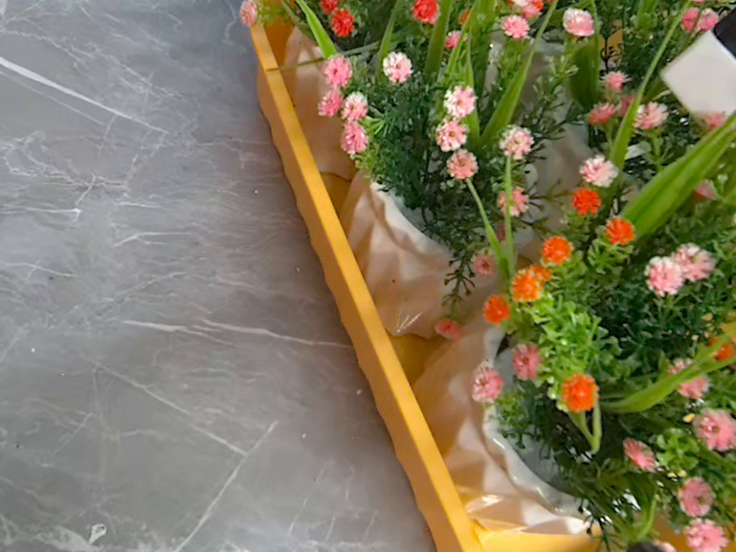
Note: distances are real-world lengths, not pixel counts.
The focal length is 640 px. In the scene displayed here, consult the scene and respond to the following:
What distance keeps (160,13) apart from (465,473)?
12.88 inches

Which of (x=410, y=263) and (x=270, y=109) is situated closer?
(x=410, y=263)

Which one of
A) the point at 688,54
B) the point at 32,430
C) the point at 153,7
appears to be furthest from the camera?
the point at 153,7

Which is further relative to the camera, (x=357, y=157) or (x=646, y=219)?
(x=357, y=157)

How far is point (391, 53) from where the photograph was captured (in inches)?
9.39

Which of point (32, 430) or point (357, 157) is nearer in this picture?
point (357, 157)

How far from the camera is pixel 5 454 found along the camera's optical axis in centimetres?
28.2

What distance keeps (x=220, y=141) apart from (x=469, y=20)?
0.192 meters

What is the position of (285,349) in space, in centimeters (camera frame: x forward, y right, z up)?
(33.8, -4.5, -3.5)

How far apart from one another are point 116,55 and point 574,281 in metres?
0.316

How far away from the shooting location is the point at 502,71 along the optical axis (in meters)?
0.244

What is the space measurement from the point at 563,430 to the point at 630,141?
9.7 centimetres

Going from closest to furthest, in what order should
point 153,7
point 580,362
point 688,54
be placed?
point 580,362, point 688,54, point 153,7

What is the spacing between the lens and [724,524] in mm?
202

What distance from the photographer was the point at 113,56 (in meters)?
0.384

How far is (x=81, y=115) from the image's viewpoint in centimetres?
36.0

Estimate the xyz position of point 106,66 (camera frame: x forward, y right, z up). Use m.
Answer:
(0.379, -0.164, 0.123)

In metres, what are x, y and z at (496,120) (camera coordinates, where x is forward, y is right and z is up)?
(0.235, 0.045, 0.054)

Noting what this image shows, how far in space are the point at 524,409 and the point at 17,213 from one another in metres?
0.268

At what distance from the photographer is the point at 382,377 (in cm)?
28.3

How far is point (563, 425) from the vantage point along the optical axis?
8.86 inches

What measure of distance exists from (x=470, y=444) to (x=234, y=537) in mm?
115

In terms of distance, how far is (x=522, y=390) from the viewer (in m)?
0.230
